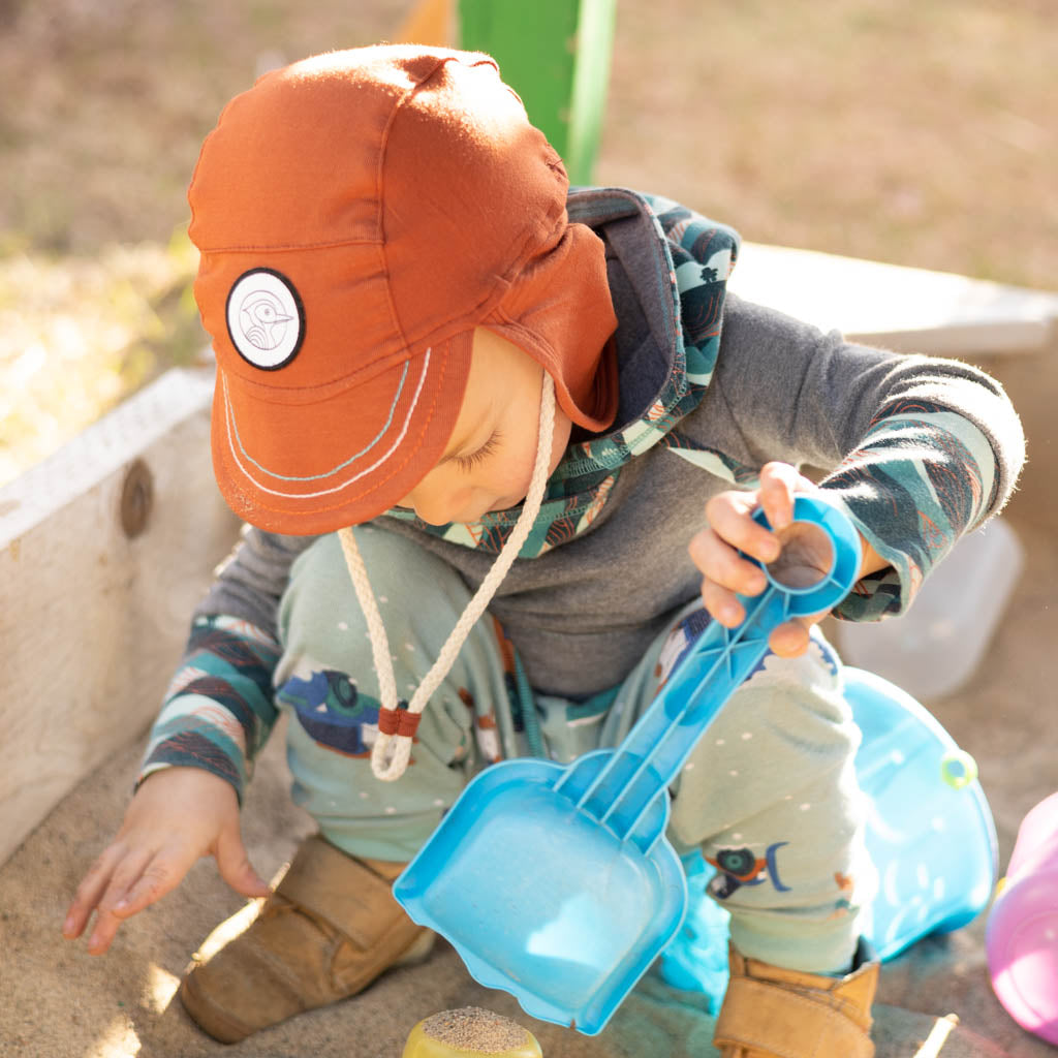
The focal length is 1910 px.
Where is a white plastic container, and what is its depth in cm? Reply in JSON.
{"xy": [941, 619], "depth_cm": 114.0}
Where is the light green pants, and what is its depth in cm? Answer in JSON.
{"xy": [479, 720], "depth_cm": 84.1}
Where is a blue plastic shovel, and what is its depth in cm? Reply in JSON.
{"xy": [597, 831], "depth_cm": 71.9}
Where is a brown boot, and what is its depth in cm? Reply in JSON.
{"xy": [301, 944], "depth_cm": 81.2}
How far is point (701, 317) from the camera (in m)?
0.782
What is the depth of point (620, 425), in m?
0.766
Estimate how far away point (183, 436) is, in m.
0.943
